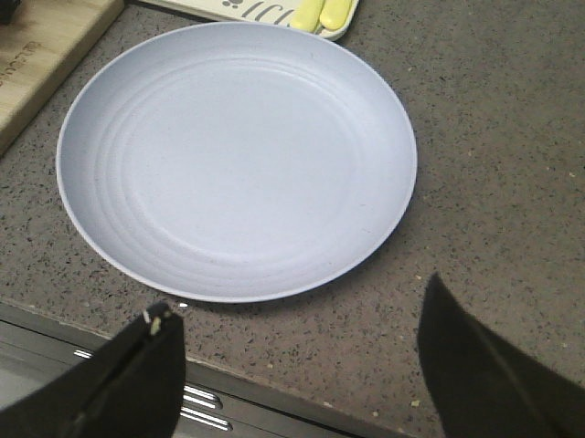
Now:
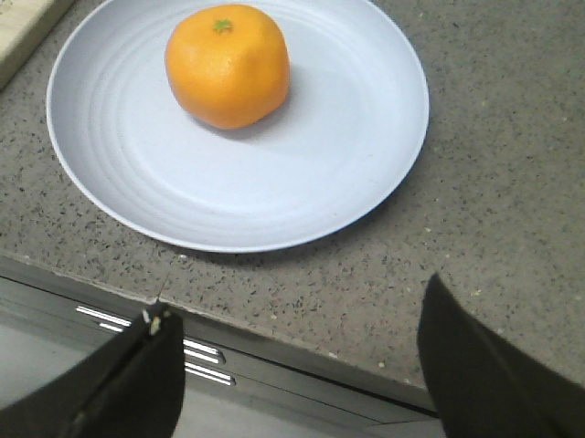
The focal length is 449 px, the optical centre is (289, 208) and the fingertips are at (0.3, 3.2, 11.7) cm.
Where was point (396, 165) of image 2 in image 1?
[388, 214]
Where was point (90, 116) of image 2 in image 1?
[96, 167]
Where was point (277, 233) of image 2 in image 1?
[274, 281]
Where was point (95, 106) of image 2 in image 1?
[102, 157]
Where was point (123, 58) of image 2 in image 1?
[130, 112]
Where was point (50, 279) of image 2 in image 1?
[53, 327]
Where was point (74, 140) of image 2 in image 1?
[81, 190]
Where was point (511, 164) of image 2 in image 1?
[497, 213]
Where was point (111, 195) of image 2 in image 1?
[114, 245]
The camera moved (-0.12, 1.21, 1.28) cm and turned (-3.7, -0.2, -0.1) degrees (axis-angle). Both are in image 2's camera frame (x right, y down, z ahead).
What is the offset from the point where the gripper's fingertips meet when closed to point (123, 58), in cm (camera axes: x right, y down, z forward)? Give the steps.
Match in image 1: (130, 112)
Lens distortion: small
Without the rotation = (130, 112) rotated by (3.7, 0.2, 0.1) degrees = (129, 81)
Disparity in y = 81 - 58 = 23 px
Pixels from centre = 81 - 208 = -127 px
Depth = (focal length · move down - pixels from centre · move ahead) / disparity = (449 · 1.21 - (-127) · 1.28) / 23 = (543.29 - (-162.56)) / 23 = 705.85 / 23 = 30.7 cm
Right of the camera ≈ -11.2 cm
Down from the camera ≈ -10.1 cm
Offset = (right, down, depth) - fingertips = (-11.2, -10.1, 30.7) - (0.3, 3.2, 11.7) = (-11.5, -13.3, 19.0) cm
Between the fingers? no
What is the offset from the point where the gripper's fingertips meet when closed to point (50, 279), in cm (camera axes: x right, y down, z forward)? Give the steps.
Match in image 1: (53, 327)
Lens distortion: small
Without the rotation = (53, 327) rotated by (3.7, 0.2, 0.1) degrees = (58, 296)
Disparity in y = 296 - 279 = 17 px
Pixels from centre = 296 - 208 = 88 px
Depth = (focal length · move down - pixels from centre · move ahead) / disparity = (449 · 1.21 - 88 · 1.28) / 17 = (543.29 - 112.64) / 17 = 430.65 / 17 = 25.3 cm
Right of the camera ≈ -13.3 cm
Down from the camera ≈ 4.0 cm
Offset = (right, down, depth) - fingertips = (-13.3, 4.0, 25.3) - (0.3, 3.2, 11.7) = (-13.6, 0.8, 13.6) cm
Between the fingers? no
